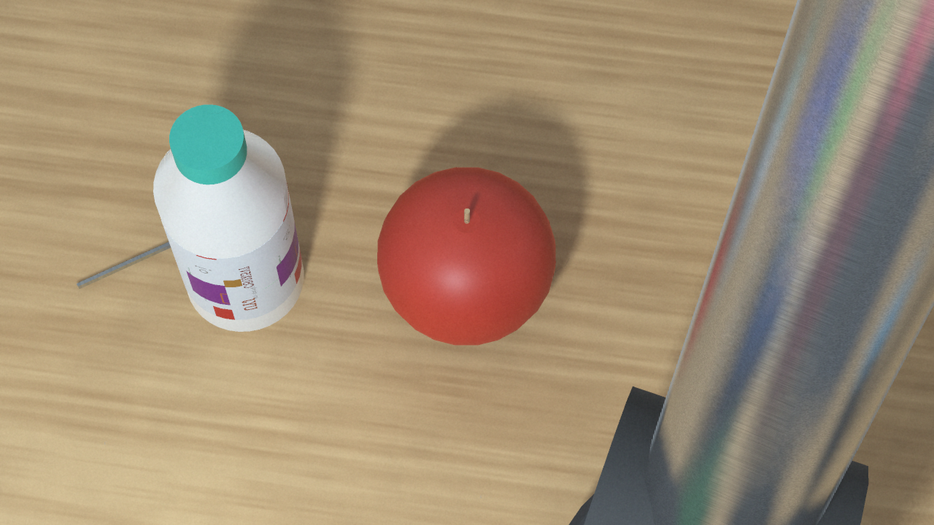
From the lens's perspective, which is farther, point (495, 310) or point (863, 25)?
point (495, 310)

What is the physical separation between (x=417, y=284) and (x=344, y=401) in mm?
78

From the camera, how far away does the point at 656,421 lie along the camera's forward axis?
2.116ft

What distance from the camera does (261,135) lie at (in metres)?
0.869

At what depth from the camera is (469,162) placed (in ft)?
2.833

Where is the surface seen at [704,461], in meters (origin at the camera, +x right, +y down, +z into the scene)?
(0.078, 0.065, 0.574)

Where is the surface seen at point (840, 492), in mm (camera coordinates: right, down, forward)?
(135, 83, 633)

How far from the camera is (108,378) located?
81.7 centimetres

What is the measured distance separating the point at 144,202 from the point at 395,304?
0.488 ft

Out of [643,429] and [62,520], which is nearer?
[643,429]

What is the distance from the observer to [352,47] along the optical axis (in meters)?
0.889

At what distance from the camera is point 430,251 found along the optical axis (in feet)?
2.513

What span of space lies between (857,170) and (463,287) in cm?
33.9

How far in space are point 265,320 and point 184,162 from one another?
13.6 cm

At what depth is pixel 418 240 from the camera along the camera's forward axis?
30.28 inches

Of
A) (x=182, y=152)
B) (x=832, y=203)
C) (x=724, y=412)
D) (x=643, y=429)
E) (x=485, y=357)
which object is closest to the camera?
(x=832, y=203)

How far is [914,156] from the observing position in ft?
1.413
